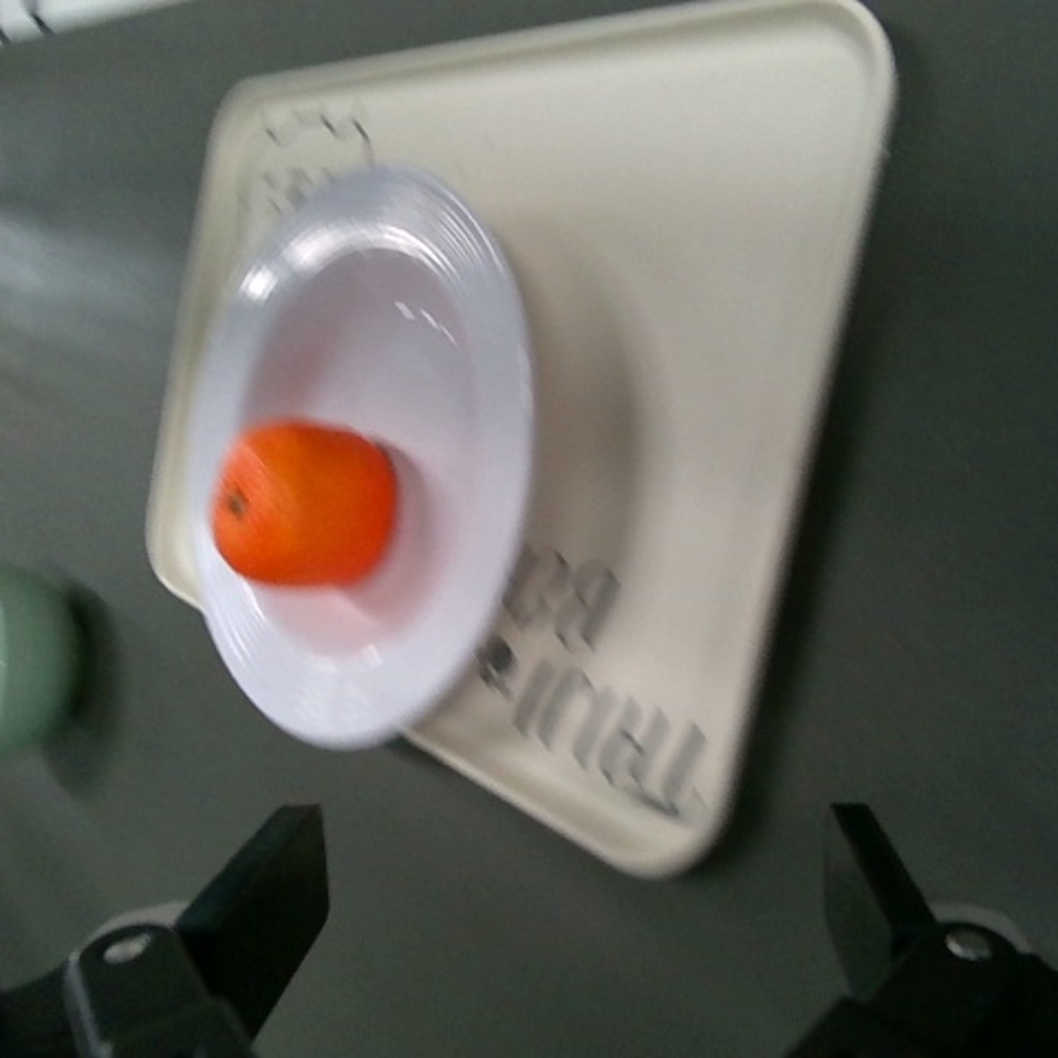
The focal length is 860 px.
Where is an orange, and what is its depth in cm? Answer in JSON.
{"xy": [307, 490], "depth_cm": 31.8}
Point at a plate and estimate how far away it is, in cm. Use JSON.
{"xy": [371, 320], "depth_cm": 36.6}
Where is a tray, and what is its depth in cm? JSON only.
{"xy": [668, 166], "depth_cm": 28.1}
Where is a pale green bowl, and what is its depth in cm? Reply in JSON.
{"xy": [3, 638], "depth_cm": 49.9}
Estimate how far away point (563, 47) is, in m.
0.312
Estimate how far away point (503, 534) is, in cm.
27.2
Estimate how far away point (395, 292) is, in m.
0.355
